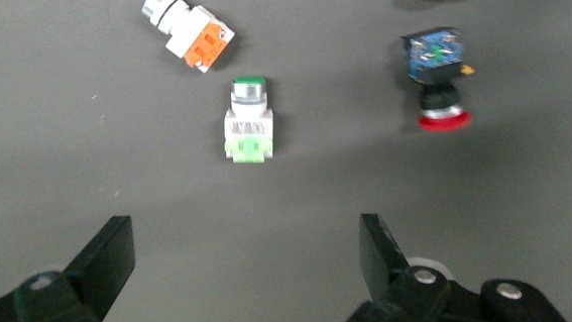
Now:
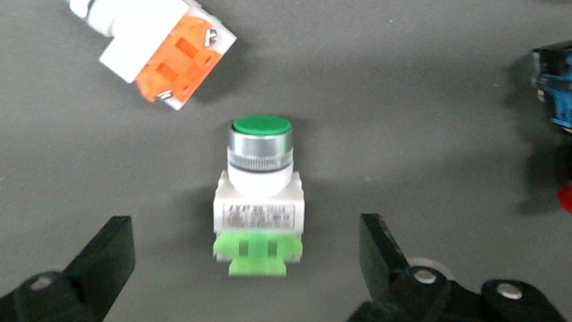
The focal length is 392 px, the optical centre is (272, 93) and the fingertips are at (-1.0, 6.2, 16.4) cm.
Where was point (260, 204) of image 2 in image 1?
[249, 121]
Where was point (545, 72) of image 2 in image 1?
[406, 49]
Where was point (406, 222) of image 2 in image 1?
[333, 137]
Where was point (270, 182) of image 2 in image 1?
[254, 109]
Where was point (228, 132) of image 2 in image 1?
[231, 84]
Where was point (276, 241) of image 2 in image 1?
[258, 142]
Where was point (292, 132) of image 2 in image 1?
[266, 84]
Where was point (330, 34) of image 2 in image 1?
[287, 31]
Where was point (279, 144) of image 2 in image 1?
[259, 89]
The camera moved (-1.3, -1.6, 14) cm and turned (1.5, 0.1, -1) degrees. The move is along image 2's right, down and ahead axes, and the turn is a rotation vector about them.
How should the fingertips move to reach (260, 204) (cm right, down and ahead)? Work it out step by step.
In image 1: (249, 121)
Lens distortion: small
Without the rotation = (249, 121) rotated by (-1.5, -0.1, 1) degrees = (248, 131)
Disparity in y = 131 − 204 = -73 px
Pixels from centre = 131 − 93 = 38 px
Depth = (focal length × move down − pixels from centre × move ahead) / disparity = (392 × (-1.6) − 38 × 14) / (-73) = (-627.2 − 532) / (-73) = -1159.2 / (-73) = 15.9 cm
Right of the camera = (x − centre x) × depth / focal length = (260 − 272) × 15.9 / 392 = -0.5 cm
Down from the camera = (y − centre y) × depth / focal length = (204 − 93) × 15.9 / 392 = 4.5 cm
From the fingertips = (right, down, depth) − fingertips = (-0.5, 4.5, 15.9) − (-1.0, 6.2, 16.4) = (0.5, -1.7, -0.5) cm
Would the fingertips close on that exact spot? maybe
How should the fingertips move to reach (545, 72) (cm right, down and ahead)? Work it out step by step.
In image 1: (406, 49)
Lens distortion: small
Without the rotation = (406, 49) rotated by (-1.5, -0.1, 1) degrees = (406, 62)
Disparity in x = 406 − 545 = -139 px
Pixels from centre = 406 − 272 = 134 px
Depth = (focal length × move right − pixels from centre × move ahead) / disparity = (392 × (-1.3) − 134 × 14) / (-139) = (-509.6 − 1876) / (-139) = -2385.6 / (-139) = 17.2 cm
Right of the camera = (x − centre x) × depth / focal length = (545 − 272) × 17.2 / 392 = 12.0 cm
Down from the camera = (y − centre y) × depth / focal length = (72 − 93) × 17.2 / 392 = -0.9 cm
From the fingertips = (right, down, depth) − fingertips = (12.0, -0.9, 17.2) − (-1.0, 6.2, 16.4) = (13.0, -7.1, 0.8) cm
Would the fingertips close on that exact spot? no
